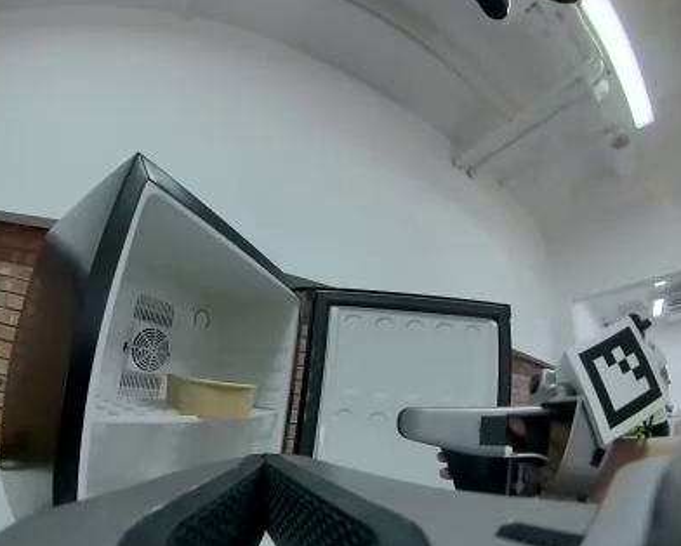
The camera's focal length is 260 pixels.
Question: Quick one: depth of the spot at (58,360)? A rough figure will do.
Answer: 127 millimeters

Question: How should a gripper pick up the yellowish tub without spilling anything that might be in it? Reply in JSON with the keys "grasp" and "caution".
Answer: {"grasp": "Hold it firmly by the side walls or rim, without squeezing hard", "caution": "Keep it level and lift it slightly before drawing it straight out, clear of the sides"}

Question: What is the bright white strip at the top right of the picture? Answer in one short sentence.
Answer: It is a long ceiling light that is switched on.

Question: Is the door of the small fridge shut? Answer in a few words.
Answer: No, it's open.

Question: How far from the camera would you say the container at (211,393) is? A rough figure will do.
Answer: 269 millimeters

